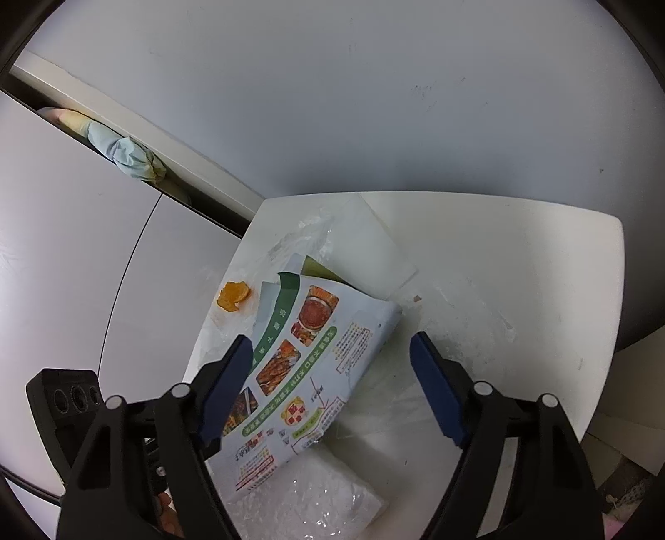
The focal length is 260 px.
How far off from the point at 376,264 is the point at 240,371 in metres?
0.100

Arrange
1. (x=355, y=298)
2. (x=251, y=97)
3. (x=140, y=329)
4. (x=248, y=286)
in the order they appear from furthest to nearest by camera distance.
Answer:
(x=140, y=329), (x=248, y=286), (x=251, y=97), (x=355, y=298)

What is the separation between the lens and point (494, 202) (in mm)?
121

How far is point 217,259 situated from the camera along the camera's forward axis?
42.7 cm

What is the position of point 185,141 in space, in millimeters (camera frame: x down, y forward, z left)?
(-198, 307, 223)

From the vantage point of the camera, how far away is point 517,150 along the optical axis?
13.7 centimetres

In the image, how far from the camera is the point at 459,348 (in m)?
0.105

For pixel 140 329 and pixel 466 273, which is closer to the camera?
pixel 466 273

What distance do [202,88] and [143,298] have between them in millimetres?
339

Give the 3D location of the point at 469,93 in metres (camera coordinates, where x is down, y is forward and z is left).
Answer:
(-0.116, 0.119, -0.089)

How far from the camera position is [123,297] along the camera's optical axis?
1.051 feet

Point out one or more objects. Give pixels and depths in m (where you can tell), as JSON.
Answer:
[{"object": "bubble wrap", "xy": [308, 495]}, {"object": "packet", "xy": [308, 366], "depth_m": 0.142}]

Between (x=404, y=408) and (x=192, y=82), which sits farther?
(x=192, y=82)

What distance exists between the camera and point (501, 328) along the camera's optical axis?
0.095 metres

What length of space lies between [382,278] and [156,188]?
0.399m

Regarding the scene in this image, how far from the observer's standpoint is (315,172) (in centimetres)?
29.0

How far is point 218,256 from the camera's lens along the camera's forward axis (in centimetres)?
42.8

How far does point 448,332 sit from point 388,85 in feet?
0.539
